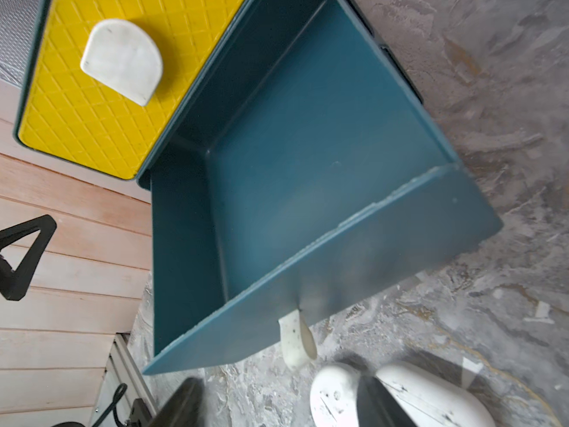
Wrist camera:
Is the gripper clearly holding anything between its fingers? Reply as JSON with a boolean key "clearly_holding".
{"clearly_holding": false}
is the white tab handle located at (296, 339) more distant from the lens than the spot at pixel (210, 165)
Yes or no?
No.
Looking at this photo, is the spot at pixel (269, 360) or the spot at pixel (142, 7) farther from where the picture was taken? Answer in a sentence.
The spot at pixel (269, 360) lies farther out.
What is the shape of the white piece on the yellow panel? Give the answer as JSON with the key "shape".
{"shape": "flat tab with one rounded end and one straight end"}
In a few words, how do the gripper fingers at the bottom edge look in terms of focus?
Dark and blurry
